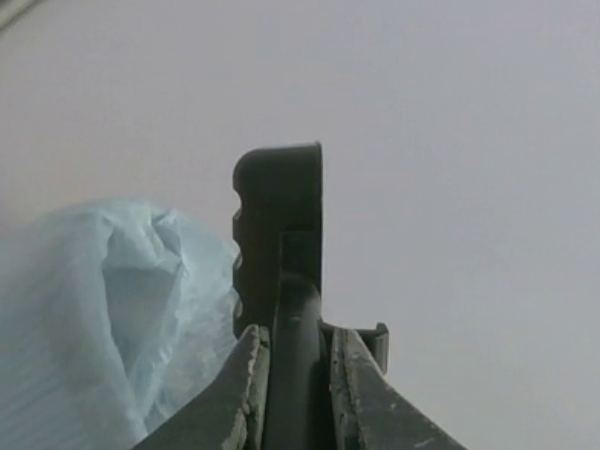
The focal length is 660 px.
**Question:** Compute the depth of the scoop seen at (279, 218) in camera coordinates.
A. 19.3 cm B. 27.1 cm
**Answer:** A. 19.3 cm

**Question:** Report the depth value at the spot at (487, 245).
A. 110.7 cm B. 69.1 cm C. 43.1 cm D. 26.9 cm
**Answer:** B. 69.1 cm

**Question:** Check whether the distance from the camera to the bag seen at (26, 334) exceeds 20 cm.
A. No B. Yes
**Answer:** B. Yes

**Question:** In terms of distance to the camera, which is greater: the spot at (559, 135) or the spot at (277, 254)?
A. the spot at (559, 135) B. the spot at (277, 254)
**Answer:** A. the spot at (559, 135)

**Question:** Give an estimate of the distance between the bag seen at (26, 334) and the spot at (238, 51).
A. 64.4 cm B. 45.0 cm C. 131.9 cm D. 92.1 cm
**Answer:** B. 45.0 cm

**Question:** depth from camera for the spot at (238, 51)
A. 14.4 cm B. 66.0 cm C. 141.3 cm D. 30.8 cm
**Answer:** B. 66.0 cm

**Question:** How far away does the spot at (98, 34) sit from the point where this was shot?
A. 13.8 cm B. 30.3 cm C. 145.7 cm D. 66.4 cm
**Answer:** D. 66.4 cm

